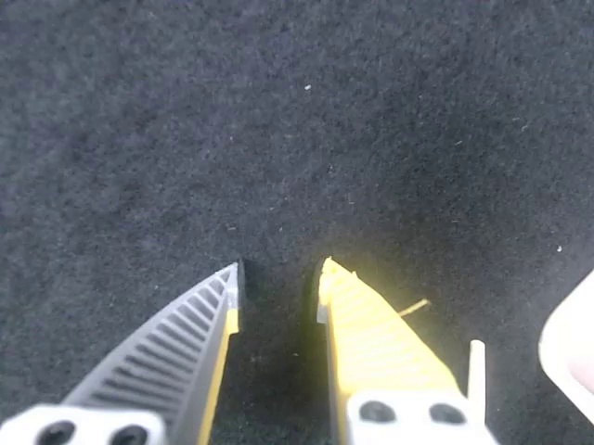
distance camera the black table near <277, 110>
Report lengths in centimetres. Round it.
about 13 cm

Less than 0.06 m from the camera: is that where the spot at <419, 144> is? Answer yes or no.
no

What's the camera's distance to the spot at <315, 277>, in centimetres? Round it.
about 13 cm

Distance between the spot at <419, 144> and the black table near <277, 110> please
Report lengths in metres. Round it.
about 0.05 m

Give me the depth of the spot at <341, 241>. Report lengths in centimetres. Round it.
about 14 cm

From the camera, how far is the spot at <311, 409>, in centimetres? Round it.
about 14 cm

